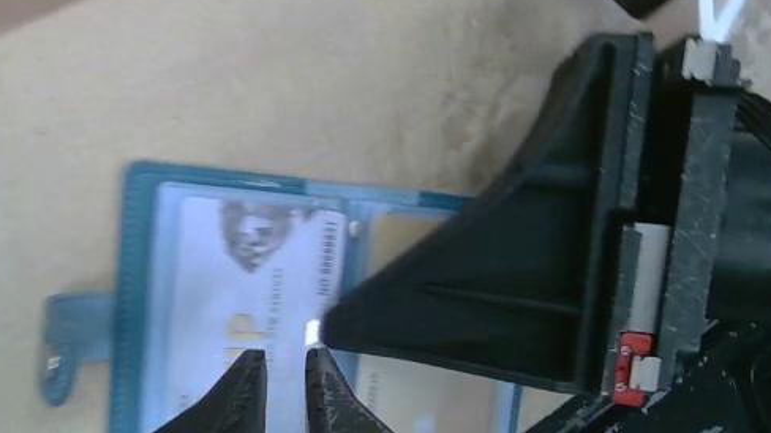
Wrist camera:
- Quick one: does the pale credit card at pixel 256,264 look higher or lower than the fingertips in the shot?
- In the shot, the pale credit card at pixel 256,264 appears higher than the fingertips.
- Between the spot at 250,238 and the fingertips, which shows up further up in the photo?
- The spot at 250,238 is further up in the photo.
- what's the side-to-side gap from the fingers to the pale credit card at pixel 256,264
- Best guess: 1.2cm left.
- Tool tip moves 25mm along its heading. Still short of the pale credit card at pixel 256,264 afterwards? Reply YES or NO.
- YES
